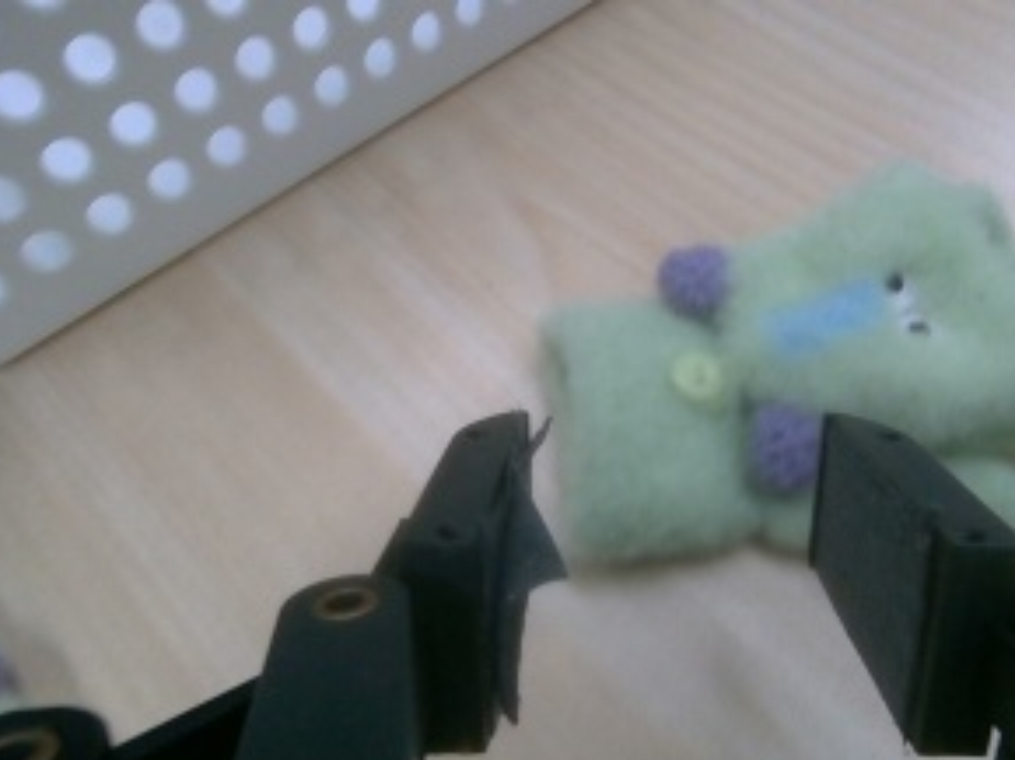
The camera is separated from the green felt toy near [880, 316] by 6 in.
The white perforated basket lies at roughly 6 in from the camera.
